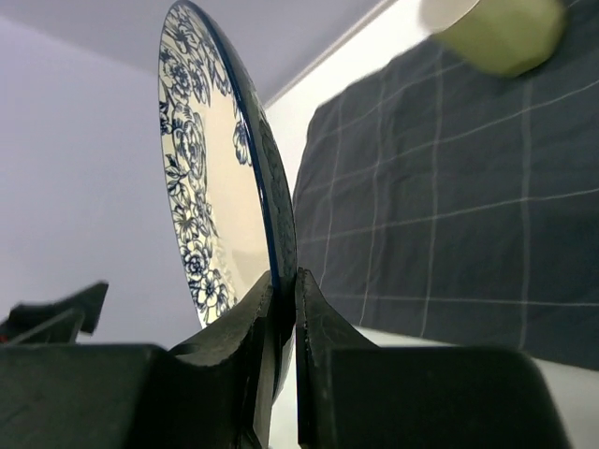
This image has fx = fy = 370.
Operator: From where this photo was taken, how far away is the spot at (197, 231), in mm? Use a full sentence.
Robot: The spot at (197, 231) appears at a camera distance of 274 millimetres.
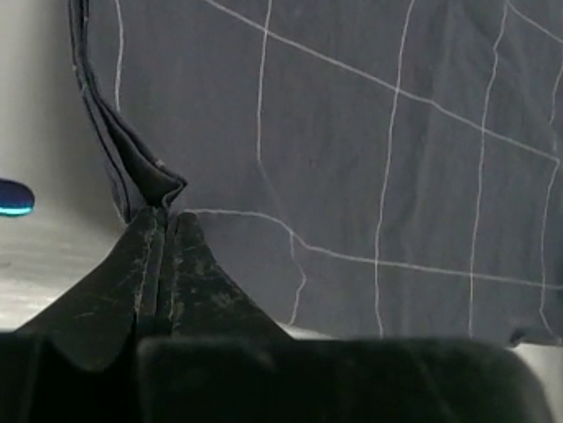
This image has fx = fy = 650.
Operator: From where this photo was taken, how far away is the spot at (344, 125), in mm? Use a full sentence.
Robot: The spot at (344, 125) appears at a camera distance of 300 millimetres.
